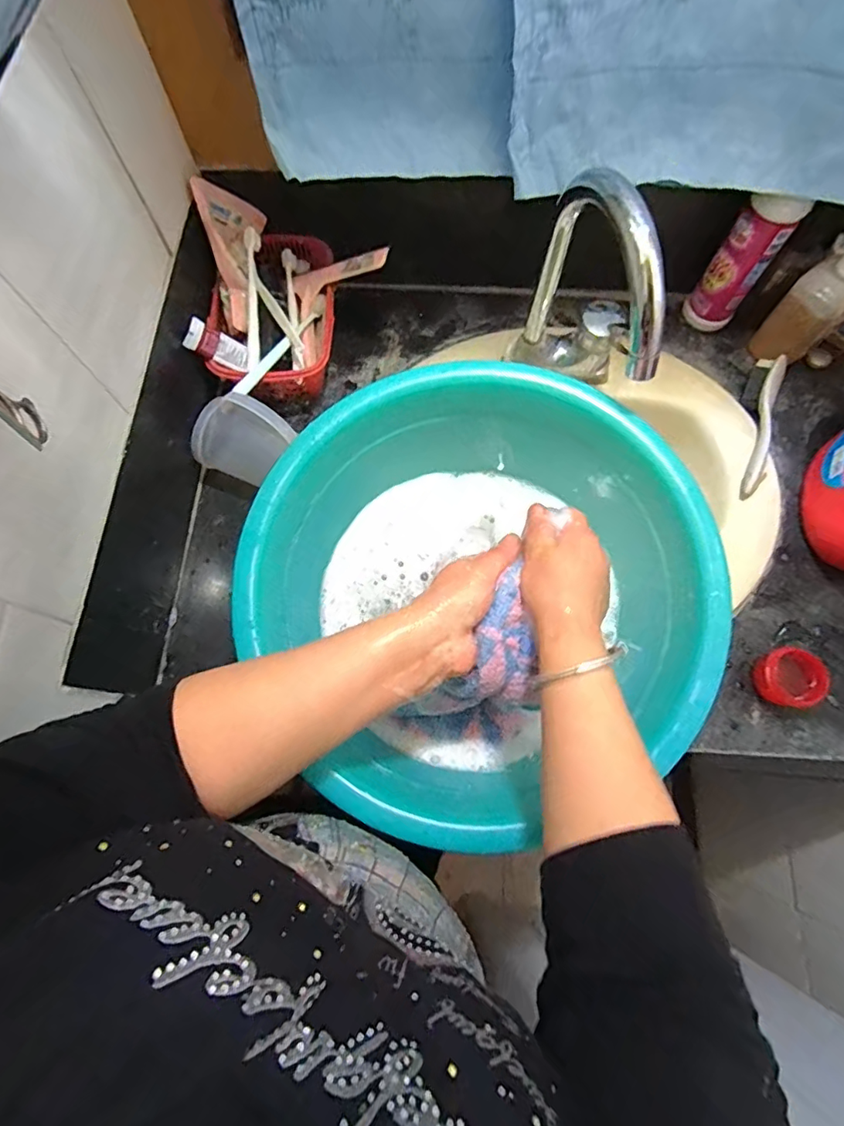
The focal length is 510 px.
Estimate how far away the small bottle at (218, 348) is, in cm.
58.1
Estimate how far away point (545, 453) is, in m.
0.387
